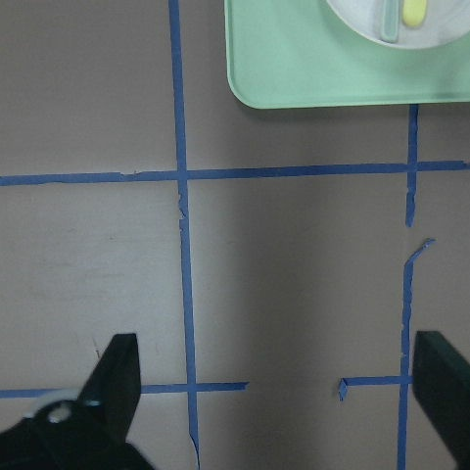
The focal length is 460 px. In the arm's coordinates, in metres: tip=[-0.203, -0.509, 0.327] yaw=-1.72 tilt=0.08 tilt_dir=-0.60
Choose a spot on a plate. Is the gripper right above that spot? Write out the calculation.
Plate: at (450, 19)
Spot straight below the gripper: (249, 226)
Gap right in the image ≈ 0.203 m
Gap up in the image ≈ 0.206 m
Image right, in the arm's axes = (cos(yaw), sin(yaw)) = (cos(-1.72), sin(-1.72)) = (-0.149, -0.989)
Image up, in the arm's axes = (-sin(yaw), cos(yaw)) = (0.989, -0.149)
Move = gap right · image right + gap up · image up = 0.203 · (-0.149, -0.989) + 0.206 · (0.989, -0.149) = (0.173, -0.231) m
Goal = tip + move = (-0.203, -0.509) + (0.173, -0.231) = (-0.030, -0.740) m
Distance to move = √(0.173² + (-0.231)²) = 0.289 m
Lined up (within 0.02 m)? 0.289 ≥ 0.02, so no
